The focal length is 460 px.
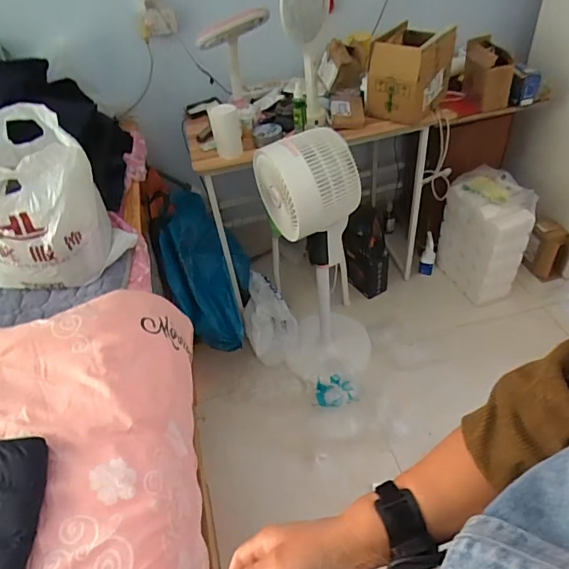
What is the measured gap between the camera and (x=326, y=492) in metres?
1.53

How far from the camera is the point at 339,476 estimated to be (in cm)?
150.2

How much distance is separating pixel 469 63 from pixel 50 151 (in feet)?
4.25

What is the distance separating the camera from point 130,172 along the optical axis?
134.9cm

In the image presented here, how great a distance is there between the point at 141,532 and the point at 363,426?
940 millimetres

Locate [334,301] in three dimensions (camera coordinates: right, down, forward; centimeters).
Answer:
(19.5, 6.7, 177.3)

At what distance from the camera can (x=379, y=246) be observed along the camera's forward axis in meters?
1.81

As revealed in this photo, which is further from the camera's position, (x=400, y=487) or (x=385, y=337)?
(x=385, y=337)

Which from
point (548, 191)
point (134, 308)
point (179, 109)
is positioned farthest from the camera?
point (548, 191)

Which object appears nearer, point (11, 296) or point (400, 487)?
point (400, 487)

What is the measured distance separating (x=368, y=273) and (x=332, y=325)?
0.28 meters

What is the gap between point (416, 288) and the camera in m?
1.94

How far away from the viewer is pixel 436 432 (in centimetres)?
146.9

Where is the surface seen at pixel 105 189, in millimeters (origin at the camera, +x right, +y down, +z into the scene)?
(-465, -246, 1185)

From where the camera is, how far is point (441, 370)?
1.61 metres

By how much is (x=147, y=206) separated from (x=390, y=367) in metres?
0.99

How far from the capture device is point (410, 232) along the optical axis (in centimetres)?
201.8

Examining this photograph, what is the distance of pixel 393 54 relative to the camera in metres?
1.32

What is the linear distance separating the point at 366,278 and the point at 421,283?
29.3cm

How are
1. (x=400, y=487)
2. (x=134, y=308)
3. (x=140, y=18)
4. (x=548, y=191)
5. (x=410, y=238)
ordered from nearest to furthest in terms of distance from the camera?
(x=400, y=487)
(x=134, y=308)
(x=140, y=18)
(x=548, y=191)
(x=410, y=238)

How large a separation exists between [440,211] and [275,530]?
1652 mm

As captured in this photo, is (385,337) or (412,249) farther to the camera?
(412,249)

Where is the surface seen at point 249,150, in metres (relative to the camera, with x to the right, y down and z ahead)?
(-0.104, -0.401, 1.369)
